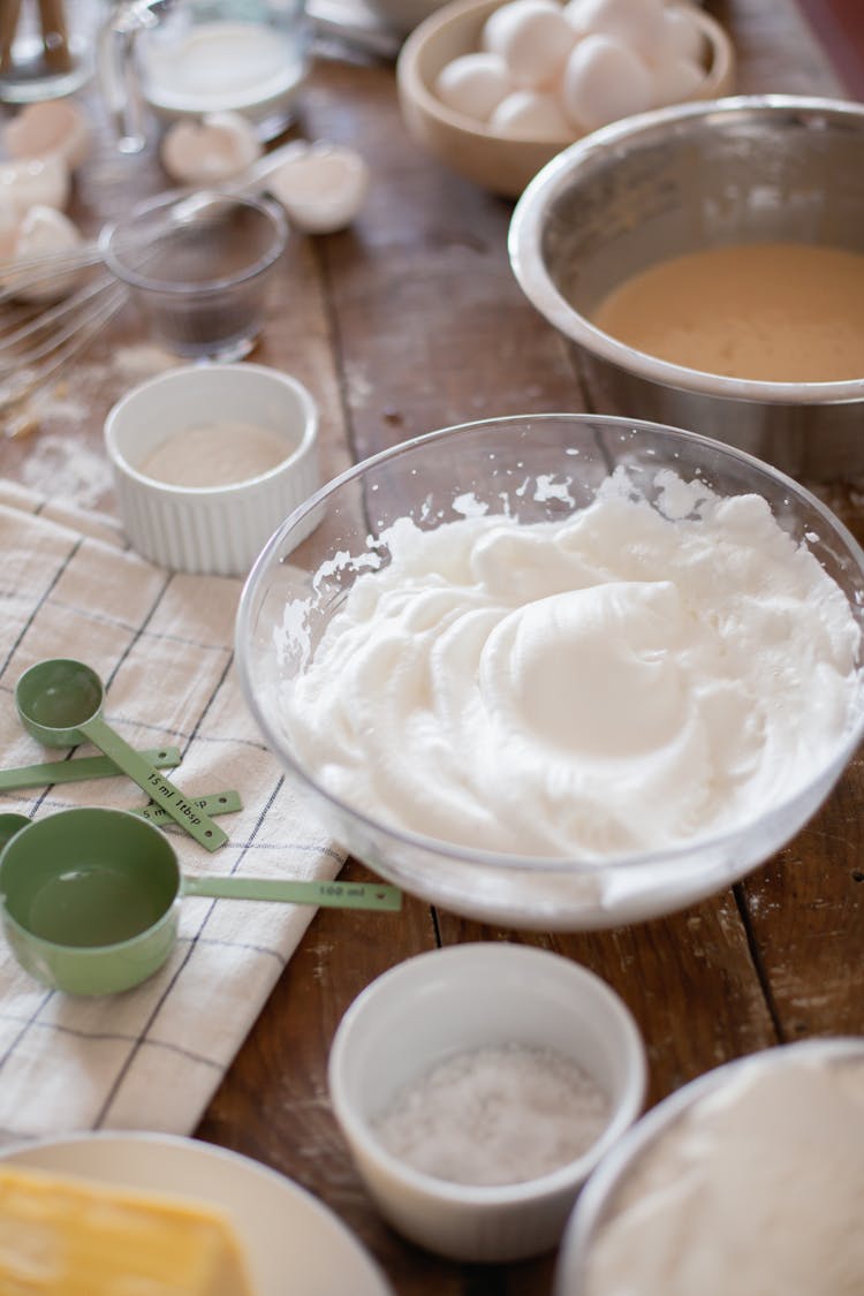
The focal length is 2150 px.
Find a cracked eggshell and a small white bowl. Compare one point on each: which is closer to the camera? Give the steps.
Cracked eggshell: pixel (209, 148), depth ≈ 102.0 cm
Small white bowl: pixel (455, 1025), depth ≈ 66.5 cm
Depths: 66.5 < 102.0
Closer to the camera: small white bowl
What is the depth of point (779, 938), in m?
0.714
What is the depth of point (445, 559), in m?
0.768
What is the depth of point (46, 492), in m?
0.879
